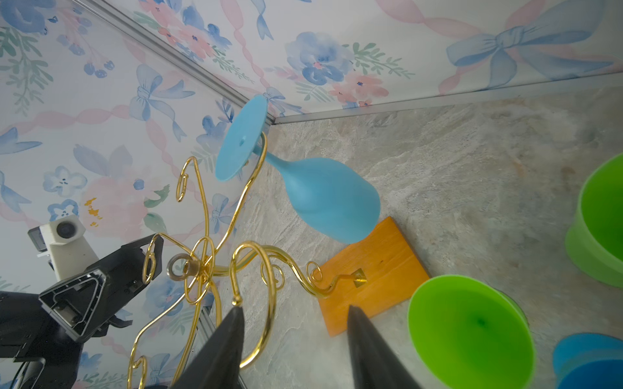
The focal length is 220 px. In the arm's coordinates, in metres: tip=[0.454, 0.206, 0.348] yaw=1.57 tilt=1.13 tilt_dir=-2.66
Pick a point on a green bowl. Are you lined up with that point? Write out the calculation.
Green bowl: pixel (468, 324)
Spot straight below the gripper: (421, 313)
Gap right in the image: about 0.022 m
Gap up in the image: about -0.012 m
Image right, in the arm's axes = (cos(yaw), sin(yaw)) = (cos(1.57), sin(1.57)) = (0.001, 1.000)
Image up, in the arm's axes = (-sin(yaw), cos(yaw)) = (-1.000, 0.001)
Move = gap right * image right + gap up * image up = 0.022 * (0.001, 1.000) + (-0.012) * (-1.000, 0.001) = (0.012, 0.022) m
Target = tip + move = (0.454, 0.206) + (0.012, 0.022) = (0.466, 0.228) m
Length of the move = sqrt(0.012^2 + 0.022^2) = 0.025 m
Lined up (within 0.02 m)? 0.025 >= 0.02, so no
